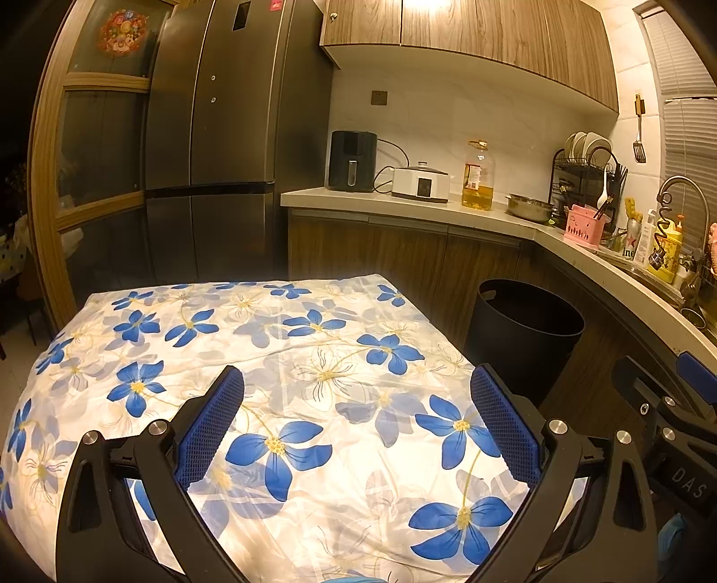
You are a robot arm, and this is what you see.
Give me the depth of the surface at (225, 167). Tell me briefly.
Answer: Around 86.1 centimetres.
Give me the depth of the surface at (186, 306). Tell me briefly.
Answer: Around 45.8 centimetres.
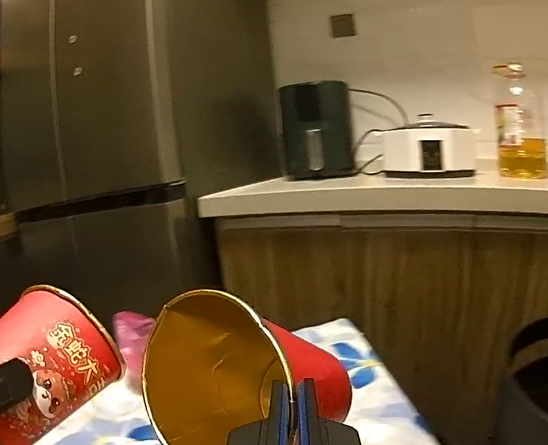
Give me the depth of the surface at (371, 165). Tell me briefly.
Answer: Around 129.4 centimetres.
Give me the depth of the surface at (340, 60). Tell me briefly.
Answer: Around 134.1 centimetres.
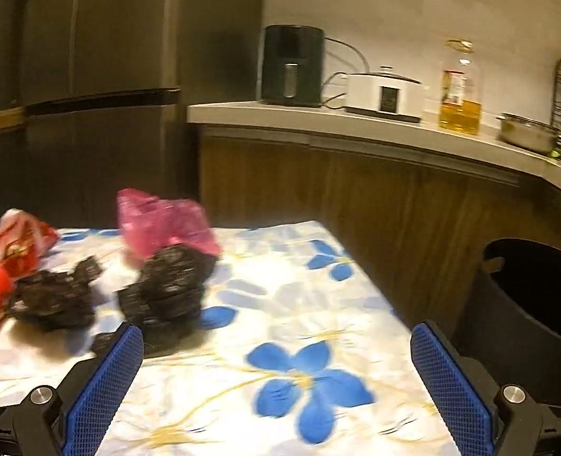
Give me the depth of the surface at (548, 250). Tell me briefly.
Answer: Around 32.0 centimetres.
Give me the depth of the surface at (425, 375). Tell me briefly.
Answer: Around 9.2 centimetres.
